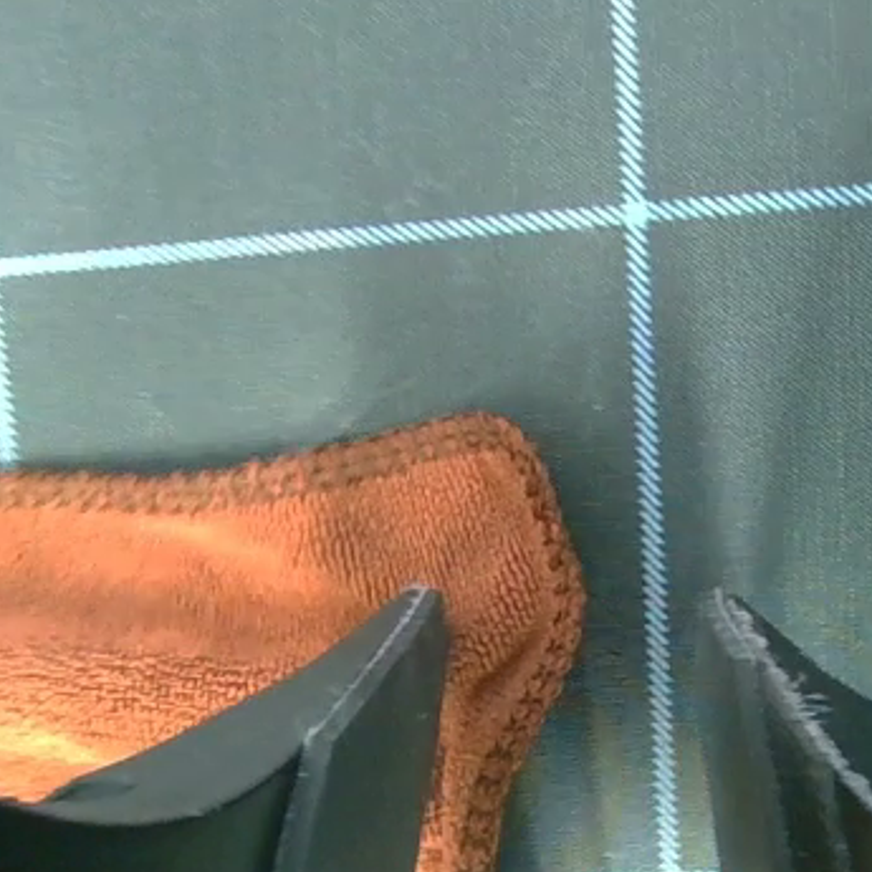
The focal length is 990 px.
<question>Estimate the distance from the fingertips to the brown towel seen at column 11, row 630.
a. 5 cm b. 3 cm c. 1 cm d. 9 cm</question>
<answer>d</answer>
